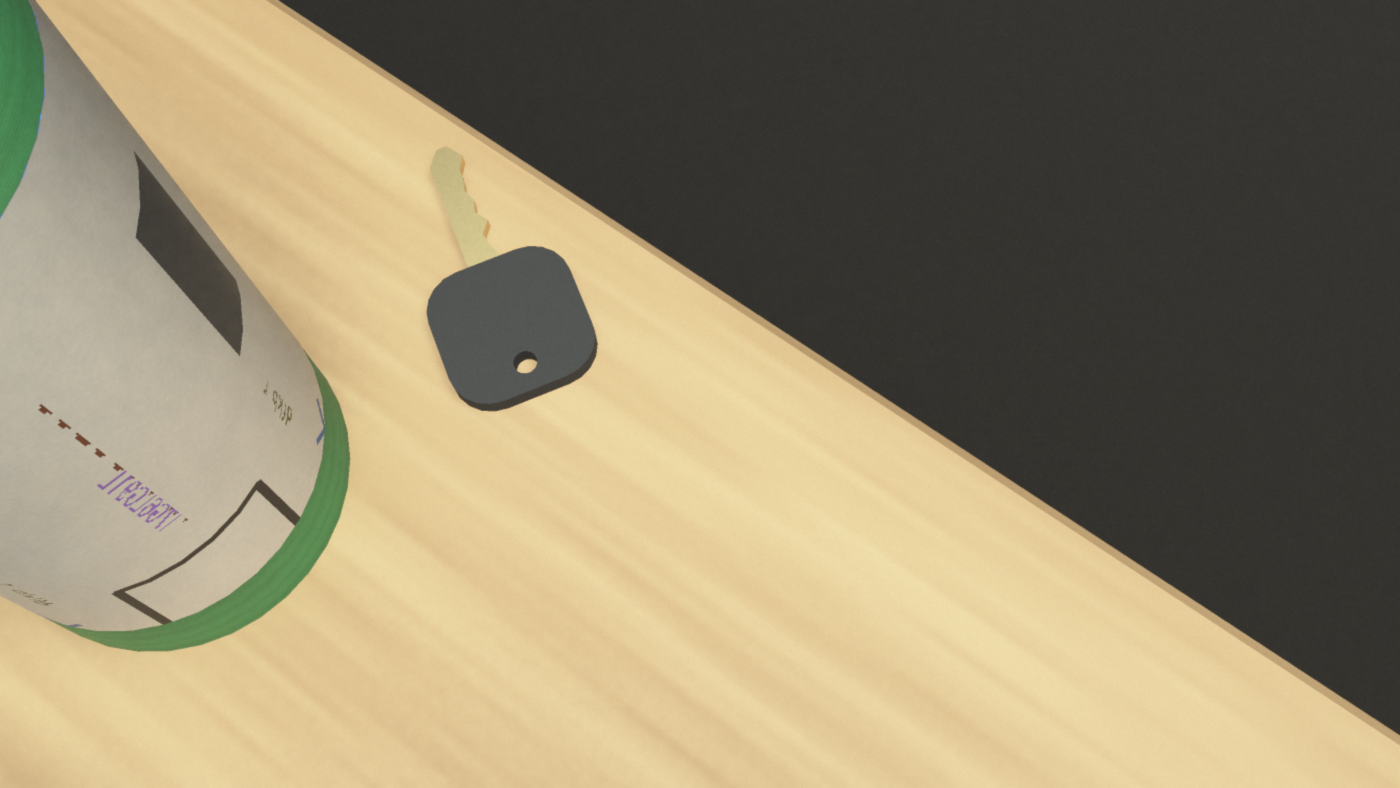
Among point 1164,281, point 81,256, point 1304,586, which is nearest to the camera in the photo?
point 81,256

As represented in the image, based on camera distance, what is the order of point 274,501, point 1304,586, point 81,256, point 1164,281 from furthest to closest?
point 1304,586 → point 1164,281 → point 274,501 → point 81,256

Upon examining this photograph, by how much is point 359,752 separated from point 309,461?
0.150 feet

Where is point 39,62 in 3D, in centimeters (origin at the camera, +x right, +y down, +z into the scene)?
(-6.7, -3.3, 15.9)

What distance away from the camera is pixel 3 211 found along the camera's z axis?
154mm

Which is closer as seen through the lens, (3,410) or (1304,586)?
(3,410)

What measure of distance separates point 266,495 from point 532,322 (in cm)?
5.7

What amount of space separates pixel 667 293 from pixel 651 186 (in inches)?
20.52

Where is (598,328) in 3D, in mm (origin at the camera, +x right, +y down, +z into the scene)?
(-17, -11, 268)

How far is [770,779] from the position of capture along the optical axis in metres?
0.238

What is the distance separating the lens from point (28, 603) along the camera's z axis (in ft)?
0.739

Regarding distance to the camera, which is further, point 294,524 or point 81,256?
point 294,524

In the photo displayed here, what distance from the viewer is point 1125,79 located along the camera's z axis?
462 mm

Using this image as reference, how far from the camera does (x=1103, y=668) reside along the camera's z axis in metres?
0.241

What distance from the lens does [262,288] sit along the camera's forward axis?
27.5 cm

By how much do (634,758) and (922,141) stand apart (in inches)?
14.63

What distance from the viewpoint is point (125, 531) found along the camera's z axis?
0.206 meters

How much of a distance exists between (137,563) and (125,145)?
6.3 cm

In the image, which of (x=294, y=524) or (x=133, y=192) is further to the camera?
(x=294, y=524)

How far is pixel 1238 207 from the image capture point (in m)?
0.477

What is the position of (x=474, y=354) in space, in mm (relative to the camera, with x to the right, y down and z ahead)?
(-38, -7, 264)

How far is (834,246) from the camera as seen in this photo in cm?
69.7
